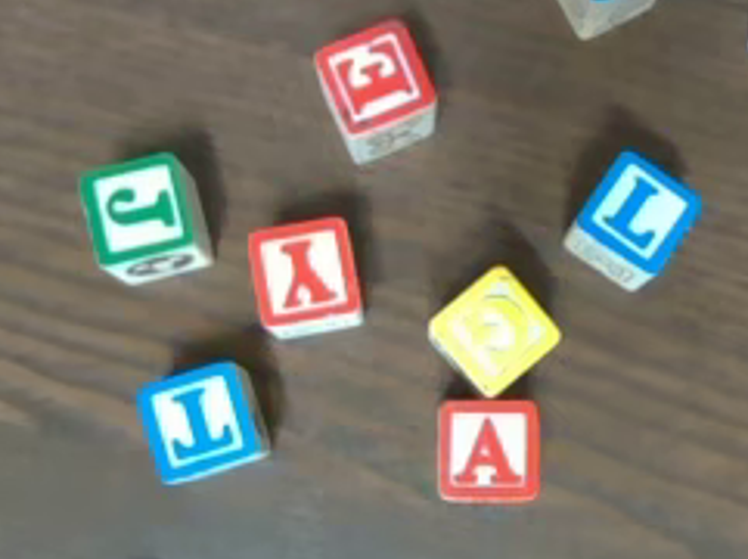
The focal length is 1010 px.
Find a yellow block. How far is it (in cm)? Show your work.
Position in the image: (495, 330)
Endpoints: (456, 365), (531, 300)
Size in the image = √((531 - 456)² + (365 - 300)²) = 99 px
Real size ≈ 3.1 cm
Distance = focal length × real size / size in the image = 1010 × 3.1 / 99 = 31.6 cm
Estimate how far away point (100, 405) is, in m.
0.329
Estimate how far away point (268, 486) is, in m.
0.331
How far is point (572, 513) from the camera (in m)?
0.337
